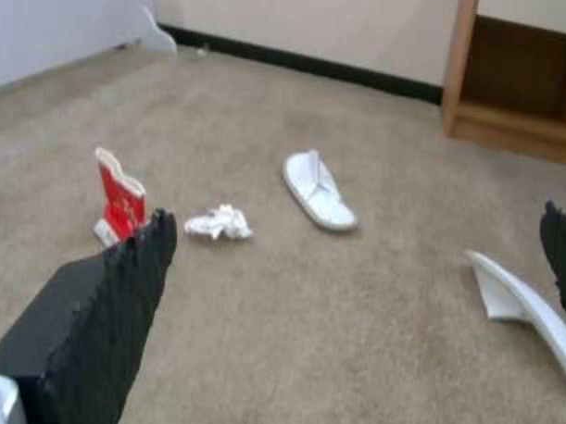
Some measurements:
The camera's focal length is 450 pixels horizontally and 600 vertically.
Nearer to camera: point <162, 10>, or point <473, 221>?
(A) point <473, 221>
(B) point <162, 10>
A
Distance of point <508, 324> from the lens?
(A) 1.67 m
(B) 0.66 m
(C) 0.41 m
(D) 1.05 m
B
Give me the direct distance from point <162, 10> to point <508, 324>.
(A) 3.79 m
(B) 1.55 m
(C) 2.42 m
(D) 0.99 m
B
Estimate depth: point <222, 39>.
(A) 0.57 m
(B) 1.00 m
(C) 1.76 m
C
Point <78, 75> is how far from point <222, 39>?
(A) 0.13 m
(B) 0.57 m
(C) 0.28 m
B
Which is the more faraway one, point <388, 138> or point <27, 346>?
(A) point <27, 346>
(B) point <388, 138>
B
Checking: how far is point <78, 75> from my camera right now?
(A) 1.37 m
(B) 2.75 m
A
